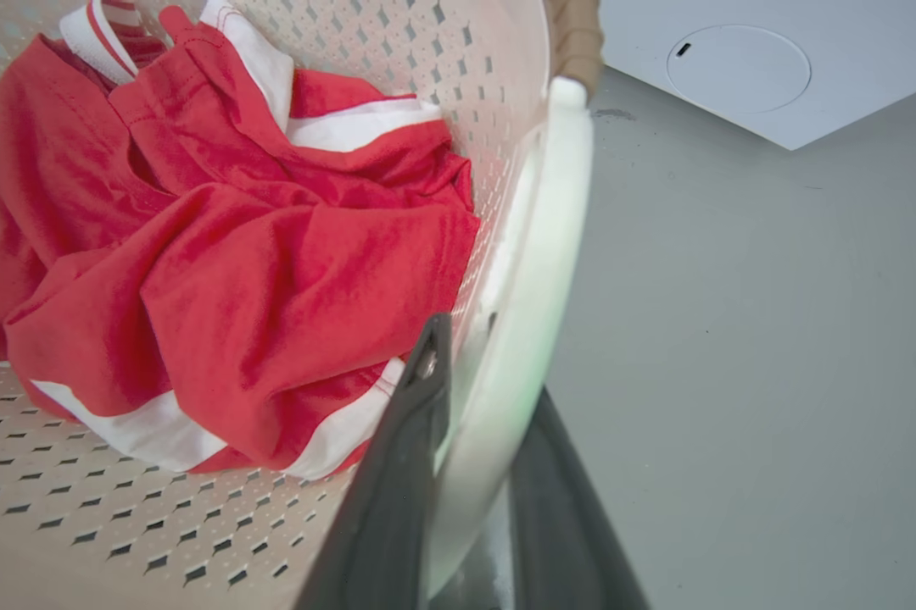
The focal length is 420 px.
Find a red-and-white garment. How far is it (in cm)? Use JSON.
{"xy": [205, 263], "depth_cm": 17.9}
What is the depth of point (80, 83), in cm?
19.5
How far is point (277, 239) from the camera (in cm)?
17.8
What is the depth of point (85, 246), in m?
0.192
